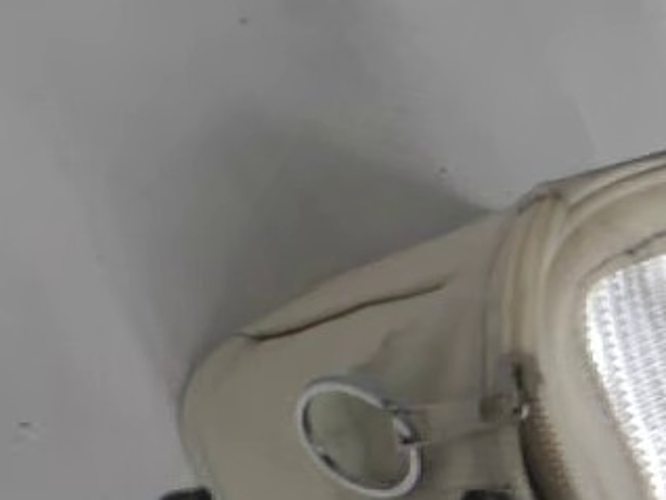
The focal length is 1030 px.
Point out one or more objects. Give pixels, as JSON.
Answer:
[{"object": "round ring", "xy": [363, 436]}]

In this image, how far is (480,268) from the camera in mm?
206

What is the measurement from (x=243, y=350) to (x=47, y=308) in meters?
0.057

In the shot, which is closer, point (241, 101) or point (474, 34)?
point (241, 101)

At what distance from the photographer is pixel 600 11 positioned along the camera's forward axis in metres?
0.460

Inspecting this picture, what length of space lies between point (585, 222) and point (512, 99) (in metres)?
0.217

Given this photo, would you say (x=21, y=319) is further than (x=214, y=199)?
No

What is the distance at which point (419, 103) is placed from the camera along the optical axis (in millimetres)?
390

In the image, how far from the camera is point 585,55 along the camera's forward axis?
447 mm

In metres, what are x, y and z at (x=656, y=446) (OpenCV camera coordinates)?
(0.065, 0.040, 0.208)

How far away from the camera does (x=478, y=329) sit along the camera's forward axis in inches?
7.80

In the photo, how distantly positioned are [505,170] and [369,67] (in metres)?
0.069

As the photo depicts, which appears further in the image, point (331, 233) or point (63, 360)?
point (331, 233)

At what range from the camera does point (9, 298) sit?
286 mm

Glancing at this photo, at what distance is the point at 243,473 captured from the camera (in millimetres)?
275

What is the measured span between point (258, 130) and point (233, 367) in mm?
94

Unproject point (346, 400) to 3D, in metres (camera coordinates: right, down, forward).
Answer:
(0.003, 0.033, 0.221)

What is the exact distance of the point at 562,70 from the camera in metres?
0.437
